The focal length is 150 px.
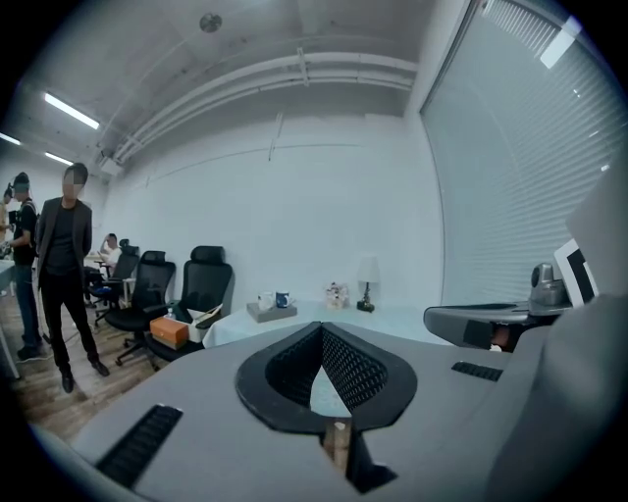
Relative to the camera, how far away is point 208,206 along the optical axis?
1.266m

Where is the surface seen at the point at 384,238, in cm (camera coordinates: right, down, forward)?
(51.1, -9.1, 109.2)

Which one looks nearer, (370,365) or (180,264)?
(370,365)

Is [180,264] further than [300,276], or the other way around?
[180,264]

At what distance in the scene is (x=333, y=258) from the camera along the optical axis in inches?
44.09

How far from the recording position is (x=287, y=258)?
1.154 m

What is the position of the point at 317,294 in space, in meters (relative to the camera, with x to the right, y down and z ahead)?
(-0.005, 0.340, 1.114)

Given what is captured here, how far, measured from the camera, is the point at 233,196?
1.242 meters

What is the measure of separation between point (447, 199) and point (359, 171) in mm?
714

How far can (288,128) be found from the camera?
124.1 cm

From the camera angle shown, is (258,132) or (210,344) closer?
(210,344)

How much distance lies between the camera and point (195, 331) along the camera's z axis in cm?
76.1

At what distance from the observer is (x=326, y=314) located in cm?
86.5

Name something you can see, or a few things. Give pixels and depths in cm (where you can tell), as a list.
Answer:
- white cup (264, 299): 72.2 cm
- orange box (170, 331)

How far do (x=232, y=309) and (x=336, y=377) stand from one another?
1.413 metres

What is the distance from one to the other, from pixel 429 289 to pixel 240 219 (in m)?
1.589

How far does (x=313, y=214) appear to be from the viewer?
1.156 meters

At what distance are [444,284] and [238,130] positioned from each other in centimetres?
238.0
